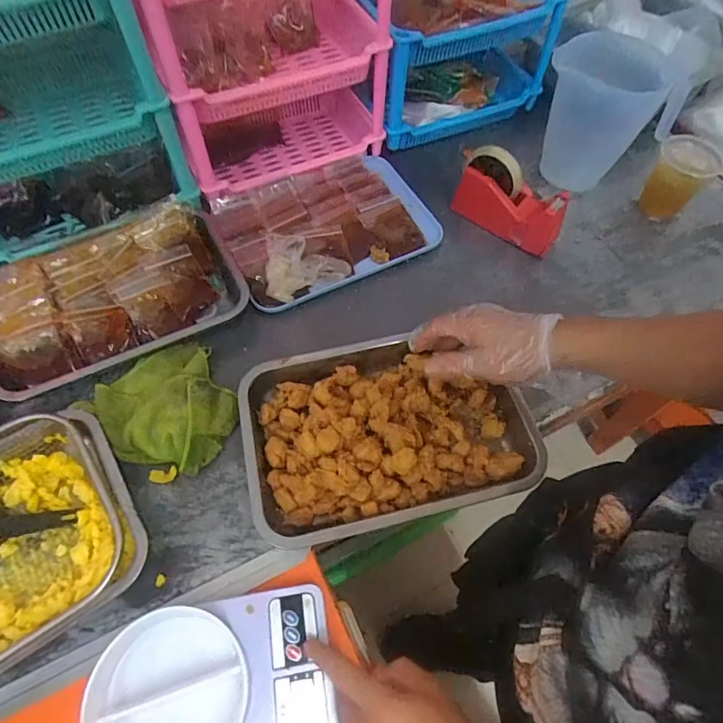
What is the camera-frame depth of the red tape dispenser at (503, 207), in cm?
69.4
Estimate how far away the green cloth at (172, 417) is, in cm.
55.3
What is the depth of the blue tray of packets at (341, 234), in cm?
70.7
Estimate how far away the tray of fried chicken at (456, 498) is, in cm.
53.9
